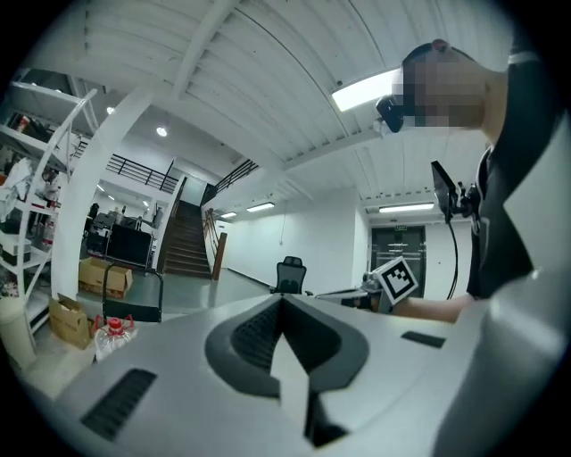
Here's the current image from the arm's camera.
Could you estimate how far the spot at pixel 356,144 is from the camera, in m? That's 1.470 metres.
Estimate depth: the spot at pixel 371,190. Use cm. I'd say 271.3 centimetres.
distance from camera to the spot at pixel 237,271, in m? Depth: 4.727 metres.
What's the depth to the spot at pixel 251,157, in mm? Roughly 1987 millimetres from the viewpoint.
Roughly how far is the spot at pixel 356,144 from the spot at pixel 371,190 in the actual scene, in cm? Just about 164.1 centimetres.
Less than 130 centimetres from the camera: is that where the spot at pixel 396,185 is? No
